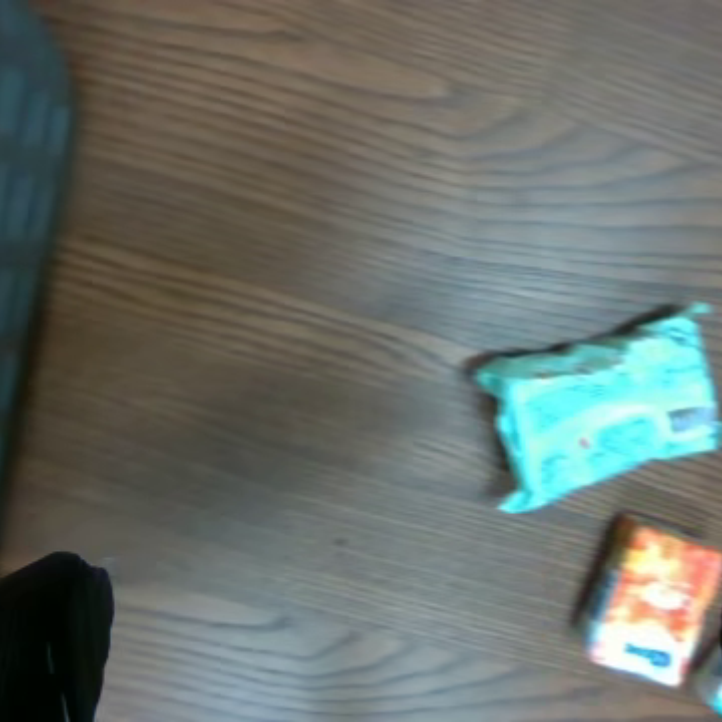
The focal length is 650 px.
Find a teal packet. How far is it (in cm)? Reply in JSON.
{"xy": [606, 402], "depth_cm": 31.7}
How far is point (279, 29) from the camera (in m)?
0.310
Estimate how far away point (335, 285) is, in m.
0.326
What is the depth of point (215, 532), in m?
0.334
